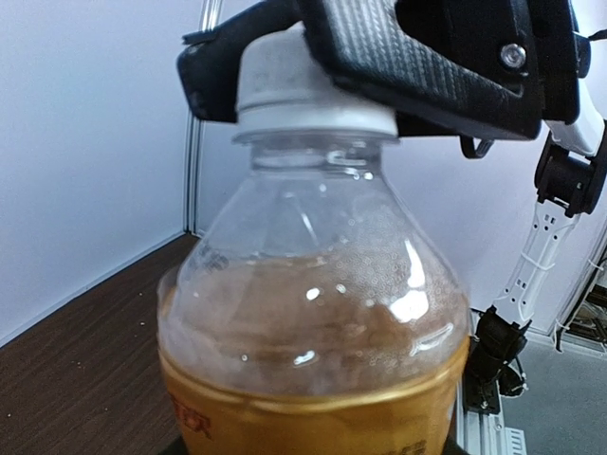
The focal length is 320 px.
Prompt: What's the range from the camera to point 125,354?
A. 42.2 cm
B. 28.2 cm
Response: A.

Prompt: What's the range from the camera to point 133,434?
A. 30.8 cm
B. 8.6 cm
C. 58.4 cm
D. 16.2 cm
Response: A.

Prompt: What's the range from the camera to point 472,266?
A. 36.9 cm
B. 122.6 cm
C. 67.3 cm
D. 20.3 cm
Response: C.

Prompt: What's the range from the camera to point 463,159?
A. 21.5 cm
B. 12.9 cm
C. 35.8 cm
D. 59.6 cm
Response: D.

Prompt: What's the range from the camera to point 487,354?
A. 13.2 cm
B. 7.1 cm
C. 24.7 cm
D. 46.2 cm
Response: D.

